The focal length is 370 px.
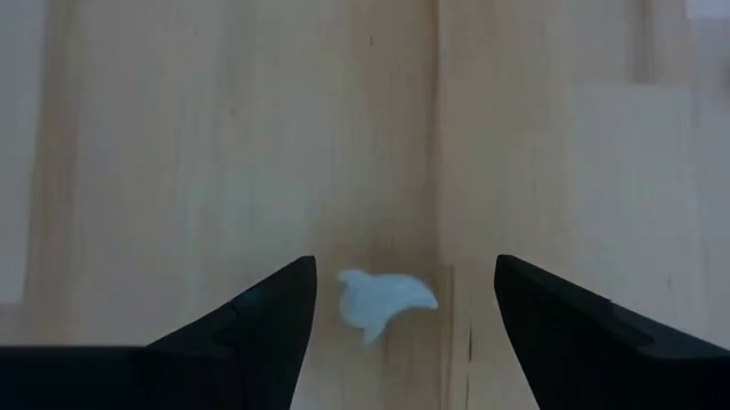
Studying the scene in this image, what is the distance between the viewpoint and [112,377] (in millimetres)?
36

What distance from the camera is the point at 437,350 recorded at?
0.12 m

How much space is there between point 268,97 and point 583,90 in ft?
0.37

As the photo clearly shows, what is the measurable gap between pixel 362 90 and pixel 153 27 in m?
0.08

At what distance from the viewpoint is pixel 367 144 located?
0.419ft

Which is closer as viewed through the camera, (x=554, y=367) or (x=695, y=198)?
(x=554, y=367)

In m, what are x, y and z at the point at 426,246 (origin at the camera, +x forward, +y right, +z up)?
(0.125, 0.020, -0.014)

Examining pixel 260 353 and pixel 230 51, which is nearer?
pixel 260 353

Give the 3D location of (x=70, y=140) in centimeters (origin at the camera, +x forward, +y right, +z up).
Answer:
(12.3, -10.0, 2.2)

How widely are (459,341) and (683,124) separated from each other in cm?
11.3

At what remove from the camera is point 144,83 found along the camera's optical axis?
0.414ft

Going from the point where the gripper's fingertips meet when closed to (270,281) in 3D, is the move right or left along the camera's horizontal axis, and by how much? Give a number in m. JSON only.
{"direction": "left", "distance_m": 0.033}

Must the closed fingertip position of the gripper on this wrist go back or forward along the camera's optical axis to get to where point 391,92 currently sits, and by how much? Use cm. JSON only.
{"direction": "forward", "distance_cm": 2.1}

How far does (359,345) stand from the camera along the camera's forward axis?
0.12 metres

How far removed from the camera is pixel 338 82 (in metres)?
0.13

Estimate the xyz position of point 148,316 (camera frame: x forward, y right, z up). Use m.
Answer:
(0.119, -0.071, -0.036)

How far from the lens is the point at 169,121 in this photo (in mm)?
125

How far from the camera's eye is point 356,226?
12.5 cm

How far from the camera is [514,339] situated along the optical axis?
0.09 meters

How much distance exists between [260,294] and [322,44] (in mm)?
92

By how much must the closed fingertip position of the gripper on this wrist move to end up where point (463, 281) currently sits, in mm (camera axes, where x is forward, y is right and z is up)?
(16, 22, -7)

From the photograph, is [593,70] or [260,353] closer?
[260,353]

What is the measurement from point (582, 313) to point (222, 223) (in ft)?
0.34

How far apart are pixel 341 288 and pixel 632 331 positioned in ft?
0.27

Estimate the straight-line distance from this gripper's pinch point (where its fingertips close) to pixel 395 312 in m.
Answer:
0.02
